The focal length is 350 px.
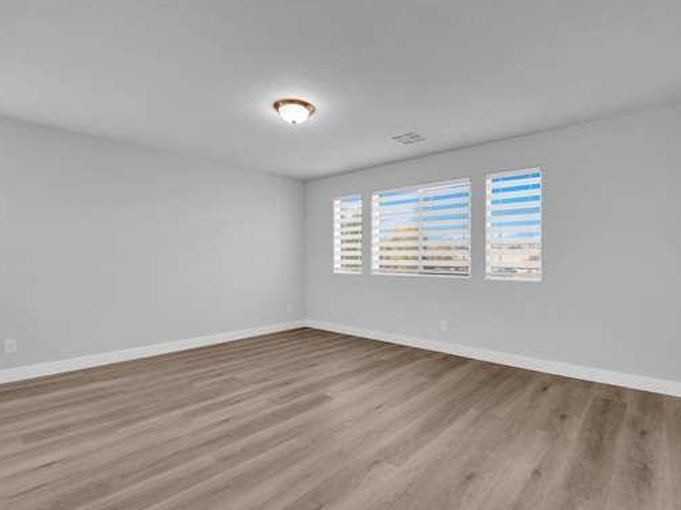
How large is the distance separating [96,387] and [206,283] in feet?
6.18

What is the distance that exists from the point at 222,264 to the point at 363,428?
358cm

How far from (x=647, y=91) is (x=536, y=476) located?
9.92 ft

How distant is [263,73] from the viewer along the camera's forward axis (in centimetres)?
272

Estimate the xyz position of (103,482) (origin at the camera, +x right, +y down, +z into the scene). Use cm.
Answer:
(-123, 120, 197)

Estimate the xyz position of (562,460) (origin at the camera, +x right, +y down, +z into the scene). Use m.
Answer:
(1.30, 1.20, 1.93)

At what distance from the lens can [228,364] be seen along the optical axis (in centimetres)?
412

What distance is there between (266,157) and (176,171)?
115 centimetres

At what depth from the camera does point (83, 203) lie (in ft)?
13.8

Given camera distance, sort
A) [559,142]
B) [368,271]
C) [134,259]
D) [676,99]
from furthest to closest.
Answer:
[368,271]
[134,259]
[559,142]
[676,99]

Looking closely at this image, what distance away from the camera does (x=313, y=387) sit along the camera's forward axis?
3.29 m

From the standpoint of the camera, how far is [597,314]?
126 inches

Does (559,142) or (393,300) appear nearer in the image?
(559,142)

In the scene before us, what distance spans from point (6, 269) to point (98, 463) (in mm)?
2639

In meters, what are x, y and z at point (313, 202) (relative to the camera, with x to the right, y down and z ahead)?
(-0.43, -0.91, 6.23)

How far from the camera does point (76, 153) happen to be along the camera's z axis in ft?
13.6

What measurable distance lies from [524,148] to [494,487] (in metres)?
3.35

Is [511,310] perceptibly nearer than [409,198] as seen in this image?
Yes

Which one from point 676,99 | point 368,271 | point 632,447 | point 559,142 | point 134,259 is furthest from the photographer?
point 368,271

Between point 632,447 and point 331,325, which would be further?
point 331,325

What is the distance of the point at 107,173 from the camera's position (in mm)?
4354

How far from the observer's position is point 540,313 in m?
3.58

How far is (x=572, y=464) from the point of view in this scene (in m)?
1.89
